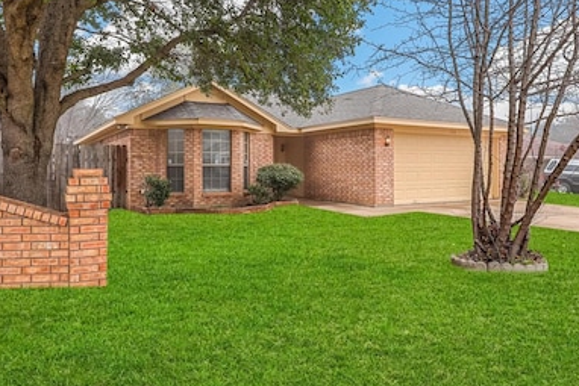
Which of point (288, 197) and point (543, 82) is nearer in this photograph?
point (543, 82)

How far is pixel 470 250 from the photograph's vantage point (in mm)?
6768

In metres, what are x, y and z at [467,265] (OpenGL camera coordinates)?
(2.12, -0.86, -6.20)

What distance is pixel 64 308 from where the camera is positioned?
4.56 meters

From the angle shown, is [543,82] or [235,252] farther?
[235,252]

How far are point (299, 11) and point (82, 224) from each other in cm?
432

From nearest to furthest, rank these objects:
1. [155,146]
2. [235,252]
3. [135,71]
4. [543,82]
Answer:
[543,82]
[235,252]
[135,71]
[155,146]

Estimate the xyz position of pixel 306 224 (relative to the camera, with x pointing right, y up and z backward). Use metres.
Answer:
(0.34, -0.60, -9.97)

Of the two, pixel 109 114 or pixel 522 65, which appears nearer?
pixel 522 65

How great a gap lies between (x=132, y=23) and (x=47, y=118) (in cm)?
295

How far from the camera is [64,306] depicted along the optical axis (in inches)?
181

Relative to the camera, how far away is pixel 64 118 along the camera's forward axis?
31312 mm

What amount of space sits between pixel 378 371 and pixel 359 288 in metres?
2.01

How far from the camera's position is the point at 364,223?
1014 cm

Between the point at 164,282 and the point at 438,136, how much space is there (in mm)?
11412

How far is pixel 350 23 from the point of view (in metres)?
7.65

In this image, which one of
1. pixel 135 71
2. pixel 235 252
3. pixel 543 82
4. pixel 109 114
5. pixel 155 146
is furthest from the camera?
pixel 109 114

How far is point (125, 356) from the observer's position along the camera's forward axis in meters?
3.51

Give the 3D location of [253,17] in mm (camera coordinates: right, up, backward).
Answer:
(-573, 2836, -8176)

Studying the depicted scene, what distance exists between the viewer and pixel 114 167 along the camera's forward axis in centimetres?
1384

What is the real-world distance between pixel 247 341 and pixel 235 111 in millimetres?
11214

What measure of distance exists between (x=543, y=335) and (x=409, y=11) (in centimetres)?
437

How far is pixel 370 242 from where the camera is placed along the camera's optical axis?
7920mm
